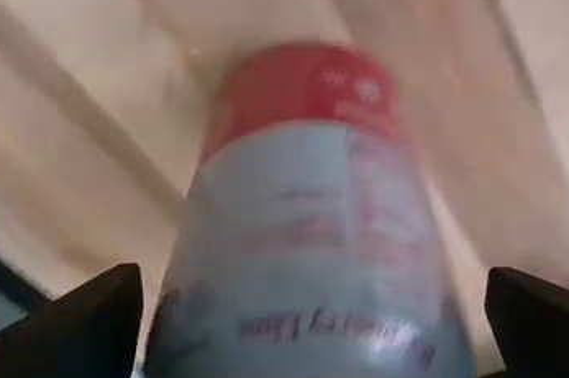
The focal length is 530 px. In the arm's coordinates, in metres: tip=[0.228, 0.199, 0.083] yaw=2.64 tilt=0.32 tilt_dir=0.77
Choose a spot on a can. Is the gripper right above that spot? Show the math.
Can: at (309, 367)
Spot straight below the gripper: (329, 284)
Gap right in the image ≈ -0.003 m
Gap up in the image ≈ 0.013 m (measured parallel to the ground, though from here the point appears below the landing spot)
Image right, in the arm's axes = (cos(yaw), sin(yaw)) = (cos(2.64), sin(2.64)) = (-0.877, 0.481)
Image up, in the arm's axes = (-sin(yaw), cos(yaw)) = (-0.481, -0.877)
Move = gap right · image right + gap up · image up = -0.003 · (-0.877, 0.481) + 0.013 · (-0.481, -0.877) = (-0.004, -0.013) m
New position = tip + move = (0.228, 0.199) + (-0.004, -0.013) = (0.224, 0.186) m
Distance to move = √((-0.004)² + (-0.013)²) = 0.014 m
Lined up (within 0.02 m)? 0.014 < 0.02, so yes
